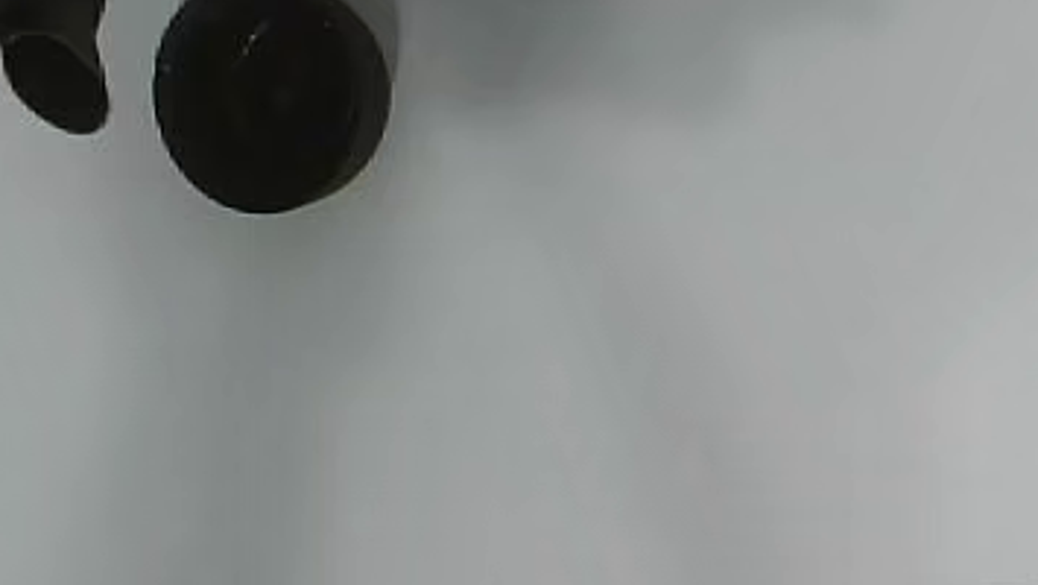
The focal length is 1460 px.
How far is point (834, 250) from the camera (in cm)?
30.8
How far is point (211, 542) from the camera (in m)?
0.361
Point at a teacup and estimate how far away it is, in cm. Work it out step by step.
Position in the image: (276, 95)
Edges: (164, 41), (376, 147)
Size in pixels = √((376 − 164)² + (147 − 41)²) = 237 px
Physical size ≈ 4.9 cm
Distance from the camera = focal length × physical size ÷ size in pixels = 1460 × 4.9 ÷ 237 = 30.2 cm
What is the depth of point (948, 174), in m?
0.300
